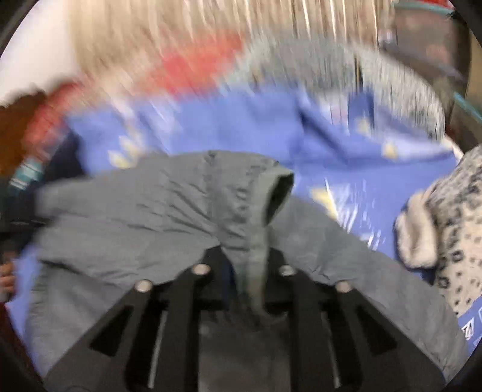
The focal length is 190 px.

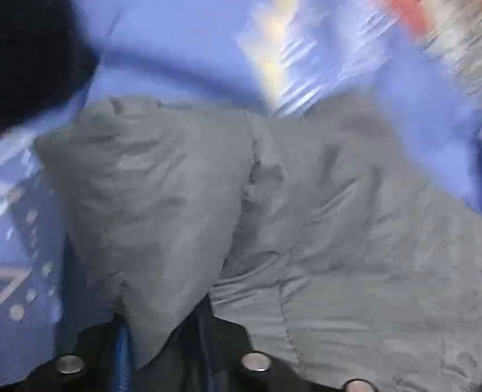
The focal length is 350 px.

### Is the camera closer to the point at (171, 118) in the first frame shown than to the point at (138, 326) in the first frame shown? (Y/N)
N

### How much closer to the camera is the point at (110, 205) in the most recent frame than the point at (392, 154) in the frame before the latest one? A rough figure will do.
179 mm

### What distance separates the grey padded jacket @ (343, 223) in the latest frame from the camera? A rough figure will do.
188 mm

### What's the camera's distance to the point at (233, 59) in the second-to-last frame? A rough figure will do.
388 mm

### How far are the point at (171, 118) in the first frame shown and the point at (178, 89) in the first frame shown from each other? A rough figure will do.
79 mm

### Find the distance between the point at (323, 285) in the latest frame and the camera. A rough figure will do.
181 mm

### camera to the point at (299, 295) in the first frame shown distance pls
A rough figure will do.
63 mm

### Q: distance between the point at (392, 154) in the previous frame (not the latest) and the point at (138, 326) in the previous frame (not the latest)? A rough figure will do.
443 mm

